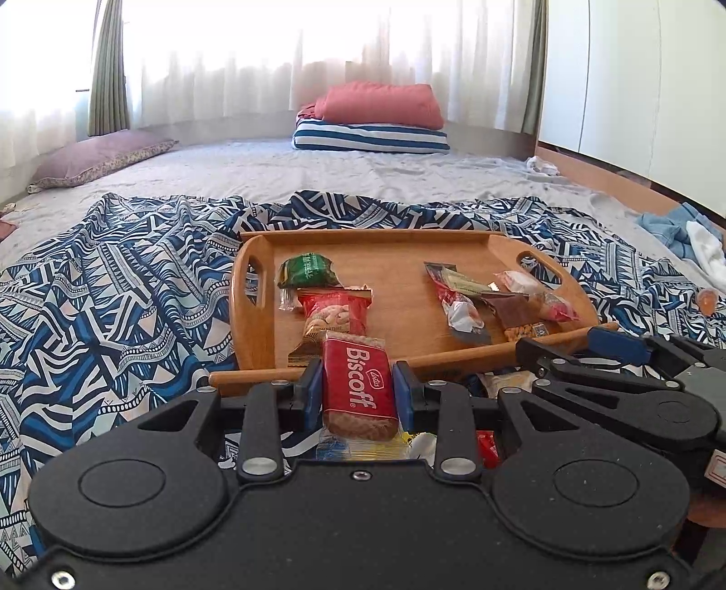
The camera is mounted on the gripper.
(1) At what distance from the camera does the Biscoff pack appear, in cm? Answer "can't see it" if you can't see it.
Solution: Roughly 13.6 cm from the viewpoint.
